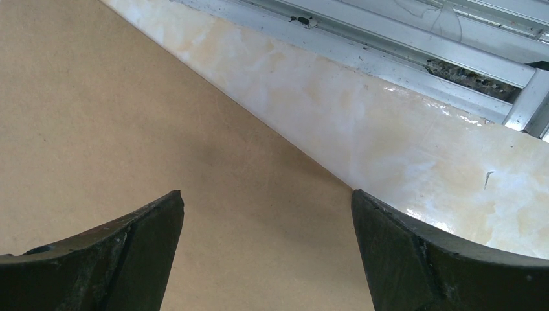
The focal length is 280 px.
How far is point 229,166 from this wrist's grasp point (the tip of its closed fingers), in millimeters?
34

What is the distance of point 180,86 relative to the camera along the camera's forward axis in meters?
0.165

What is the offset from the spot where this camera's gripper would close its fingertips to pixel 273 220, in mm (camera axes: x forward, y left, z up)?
(20, -3, -18)

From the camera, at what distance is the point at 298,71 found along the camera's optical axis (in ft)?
0.482

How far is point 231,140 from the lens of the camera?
0.540ft

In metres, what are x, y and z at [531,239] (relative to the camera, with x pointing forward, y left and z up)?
(0.137, -0.127, -0.040)

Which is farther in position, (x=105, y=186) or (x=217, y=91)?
(x=105, y=186)

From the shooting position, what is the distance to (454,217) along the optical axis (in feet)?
0.470

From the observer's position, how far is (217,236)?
182 mm

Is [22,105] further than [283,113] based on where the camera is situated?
Yes

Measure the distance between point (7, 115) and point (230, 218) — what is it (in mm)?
185

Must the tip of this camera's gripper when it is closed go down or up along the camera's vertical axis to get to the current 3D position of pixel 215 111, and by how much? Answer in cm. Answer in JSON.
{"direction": "up", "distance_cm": 4.7}

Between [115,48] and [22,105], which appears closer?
[115,48]

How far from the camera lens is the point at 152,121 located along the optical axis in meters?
0.175

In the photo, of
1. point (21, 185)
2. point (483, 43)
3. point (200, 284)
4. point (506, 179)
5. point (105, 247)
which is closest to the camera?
point (105, 247)

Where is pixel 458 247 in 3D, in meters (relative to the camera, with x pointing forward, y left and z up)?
(0.077, -0.051, -0.025)

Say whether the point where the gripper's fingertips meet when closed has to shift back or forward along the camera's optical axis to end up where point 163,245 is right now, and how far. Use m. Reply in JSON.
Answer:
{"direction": "back", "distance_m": 0.030}

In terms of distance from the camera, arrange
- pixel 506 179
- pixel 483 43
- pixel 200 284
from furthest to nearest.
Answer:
pixel 200 284 > pixel 483 43 > pixel 506 179

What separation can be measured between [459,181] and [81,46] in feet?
0.767

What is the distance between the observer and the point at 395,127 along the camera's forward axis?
0.141 meters

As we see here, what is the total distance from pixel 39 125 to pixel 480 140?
10.87 inches

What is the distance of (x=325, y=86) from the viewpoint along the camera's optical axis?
145mm

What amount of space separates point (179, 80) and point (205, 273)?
128mm

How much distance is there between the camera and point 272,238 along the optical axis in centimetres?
17.2

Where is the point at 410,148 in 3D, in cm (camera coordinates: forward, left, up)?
(14.2, -6.9, 0.4)

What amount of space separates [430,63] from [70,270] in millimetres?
175

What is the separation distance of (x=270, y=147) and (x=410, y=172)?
7.6cm
